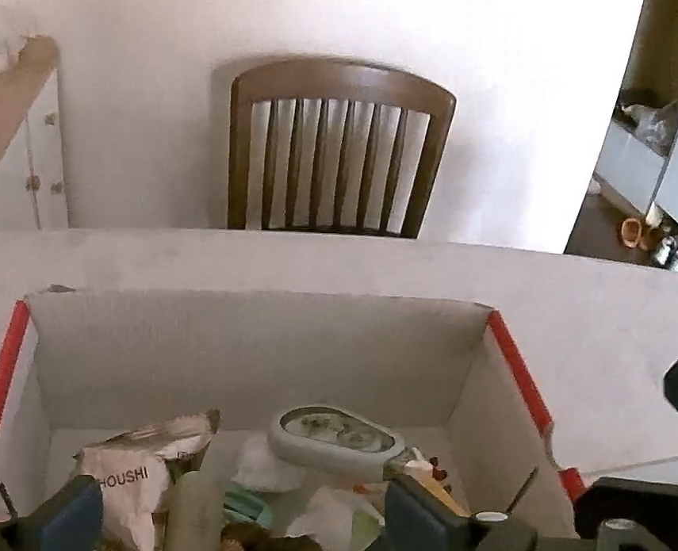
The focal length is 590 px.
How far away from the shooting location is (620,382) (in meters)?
0.500

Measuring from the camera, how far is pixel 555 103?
4.371 feet

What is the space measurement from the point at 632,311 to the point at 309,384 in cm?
42.4

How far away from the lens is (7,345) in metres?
0.259

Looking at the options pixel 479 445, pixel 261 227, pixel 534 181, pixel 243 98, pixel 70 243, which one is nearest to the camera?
pixel 479 445

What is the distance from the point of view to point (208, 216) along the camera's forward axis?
1278mm

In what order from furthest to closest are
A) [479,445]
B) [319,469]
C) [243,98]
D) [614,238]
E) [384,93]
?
[614,238] → [384,93] → [243,98] → [479,445] → [319,469]

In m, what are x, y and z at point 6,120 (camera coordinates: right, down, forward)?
(-0.441, -0.224, 0.699)

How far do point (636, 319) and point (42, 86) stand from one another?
0.909 metres

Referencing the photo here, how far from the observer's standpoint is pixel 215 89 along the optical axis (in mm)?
1125

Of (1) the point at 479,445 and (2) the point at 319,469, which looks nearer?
(2) the point at 319,469

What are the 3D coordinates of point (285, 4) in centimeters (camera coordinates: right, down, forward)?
(-8.5, -52.7, 106.4)

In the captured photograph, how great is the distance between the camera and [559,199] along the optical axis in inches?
59.35

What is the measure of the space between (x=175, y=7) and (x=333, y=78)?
1.071 ft

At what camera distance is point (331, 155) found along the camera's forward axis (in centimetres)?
120.8

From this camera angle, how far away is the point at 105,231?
1.789 feet

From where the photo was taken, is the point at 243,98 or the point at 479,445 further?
the point at 243,98

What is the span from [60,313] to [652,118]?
302.3cm

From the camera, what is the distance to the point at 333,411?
0.327 metres

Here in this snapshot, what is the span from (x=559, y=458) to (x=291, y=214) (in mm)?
914

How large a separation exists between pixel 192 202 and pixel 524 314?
0.875 m

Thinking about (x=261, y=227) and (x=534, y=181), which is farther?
(x=534, y=181)

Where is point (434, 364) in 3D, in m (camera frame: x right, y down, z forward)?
(0.061, 0.055, 0.371)
